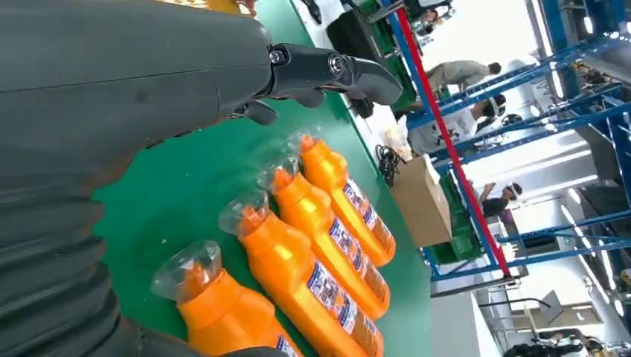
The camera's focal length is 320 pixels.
Operator: Camera distance of the spot at pixel (210, 337)? No need to be exact.
Robot: 24 centimeters
Operator: Find the depth of the spot at pixel (214, 314). No need to be exact.
Robot: 24 centimeters
Operator: The spot at pixel (236, 312) — depth? No need to be exact.
Robot: 25 centimeters
Operator: what's the real distance the spot at pixel (171, 250) to the spot at pixel (214, 314)
No need to be exact.
Robot: 7 centimeters
